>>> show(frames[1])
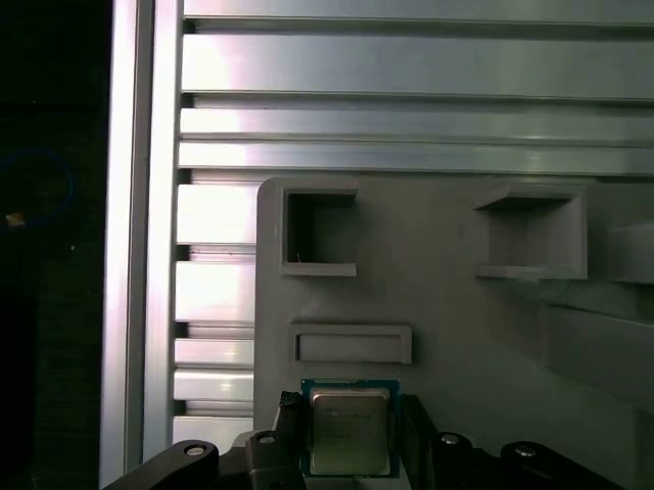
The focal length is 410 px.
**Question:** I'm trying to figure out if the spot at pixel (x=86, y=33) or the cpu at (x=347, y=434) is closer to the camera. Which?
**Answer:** The cpu at (x=347, y=434)

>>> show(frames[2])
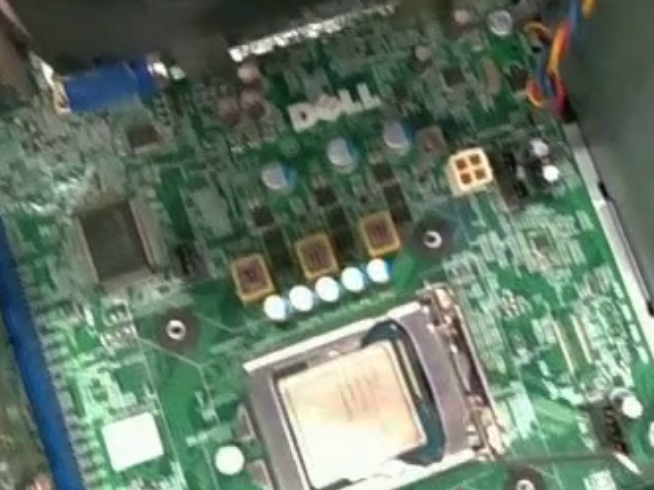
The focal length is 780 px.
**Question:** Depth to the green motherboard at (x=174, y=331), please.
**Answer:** 223 mm

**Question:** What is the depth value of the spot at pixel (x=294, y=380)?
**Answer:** 215 mm

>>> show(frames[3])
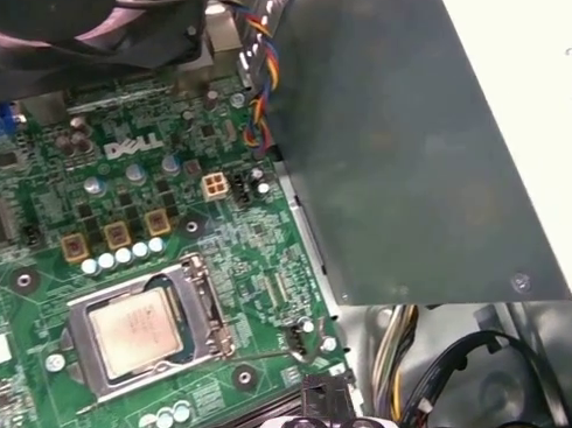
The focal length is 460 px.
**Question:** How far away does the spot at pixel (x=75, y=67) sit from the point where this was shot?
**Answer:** 173 mm

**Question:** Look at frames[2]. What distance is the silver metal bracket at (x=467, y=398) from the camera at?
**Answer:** 215 mm

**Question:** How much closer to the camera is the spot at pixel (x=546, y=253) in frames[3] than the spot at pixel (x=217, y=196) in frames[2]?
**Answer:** 125 mm

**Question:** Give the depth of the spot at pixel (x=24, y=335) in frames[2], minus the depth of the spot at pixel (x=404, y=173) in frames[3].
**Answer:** 69 mm

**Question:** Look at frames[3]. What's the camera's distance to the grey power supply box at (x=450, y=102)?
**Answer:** 117 mm

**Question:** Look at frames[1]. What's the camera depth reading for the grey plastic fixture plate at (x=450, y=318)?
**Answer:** 200 mm

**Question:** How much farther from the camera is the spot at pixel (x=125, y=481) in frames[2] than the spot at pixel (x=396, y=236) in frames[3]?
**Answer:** 53 mm

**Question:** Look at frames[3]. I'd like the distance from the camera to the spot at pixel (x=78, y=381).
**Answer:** 198 mm

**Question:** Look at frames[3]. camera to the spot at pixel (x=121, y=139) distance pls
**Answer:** 225 mm

